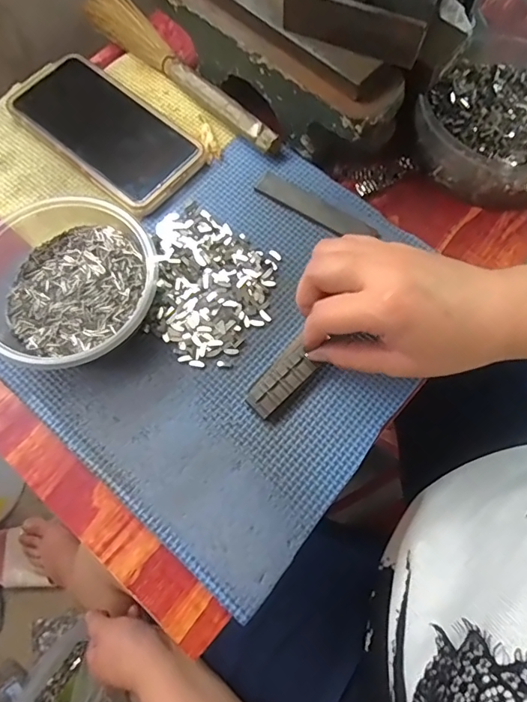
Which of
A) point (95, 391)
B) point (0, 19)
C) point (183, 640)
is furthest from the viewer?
point (0, 19)

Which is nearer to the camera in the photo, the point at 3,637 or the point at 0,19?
the point at 0,19

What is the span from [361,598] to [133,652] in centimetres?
20.3

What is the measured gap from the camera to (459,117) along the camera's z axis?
0.367 meters

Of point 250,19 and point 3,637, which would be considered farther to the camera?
point 3,637

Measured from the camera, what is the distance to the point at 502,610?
0.658 ft

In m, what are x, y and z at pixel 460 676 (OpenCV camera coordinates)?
(0.082, 0.135, 0.191)

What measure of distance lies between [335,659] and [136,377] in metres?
0.268

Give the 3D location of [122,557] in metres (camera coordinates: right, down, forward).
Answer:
(-0.087, 0.128, 0.293)

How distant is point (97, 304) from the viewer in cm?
31.0

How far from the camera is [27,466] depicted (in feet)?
1.018

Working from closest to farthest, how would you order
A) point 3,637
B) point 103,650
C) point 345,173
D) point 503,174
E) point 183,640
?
point 183,640
point 503,174
point 345,173
point 103,650
point 3,637

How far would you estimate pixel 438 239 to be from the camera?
36.7 cm

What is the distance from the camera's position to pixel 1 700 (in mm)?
753

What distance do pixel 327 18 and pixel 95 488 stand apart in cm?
33.4

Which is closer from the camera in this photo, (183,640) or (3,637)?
(183,640)

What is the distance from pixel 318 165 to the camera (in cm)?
37.8

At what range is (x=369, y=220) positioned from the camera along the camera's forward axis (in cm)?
35.8

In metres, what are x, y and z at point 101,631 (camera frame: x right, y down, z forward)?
(-0.147, 0.255, 0.430)

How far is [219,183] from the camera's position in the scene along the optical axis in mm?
373

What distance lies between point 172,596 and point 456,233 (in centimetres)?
32.6

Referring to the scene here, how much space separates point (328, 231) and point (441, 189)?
0.105 meters
